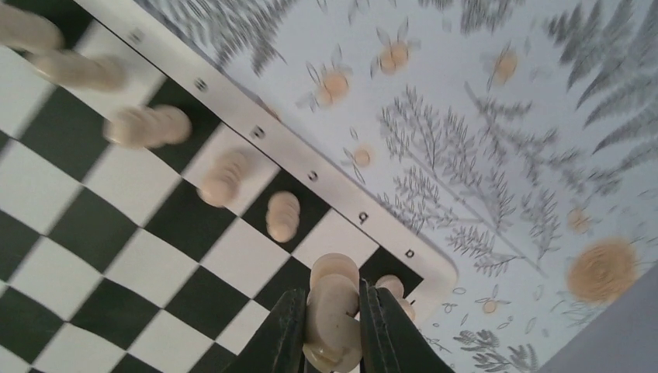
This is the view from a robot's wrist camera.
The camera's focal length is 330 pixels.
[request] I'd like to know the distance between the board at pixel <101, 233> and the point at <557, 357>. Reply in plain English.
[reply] Looks like 0.305 meters.
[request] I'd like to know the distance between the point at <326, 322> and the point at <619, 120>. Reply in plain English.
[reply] Looks like 0.216 meters.
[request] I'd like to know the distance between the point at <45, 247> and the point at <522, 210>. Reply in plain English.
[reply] Looks like 0.275 meters.
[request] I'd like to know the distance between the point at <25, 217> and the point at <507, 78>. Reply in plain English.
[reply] Looks like 0.271 meters.
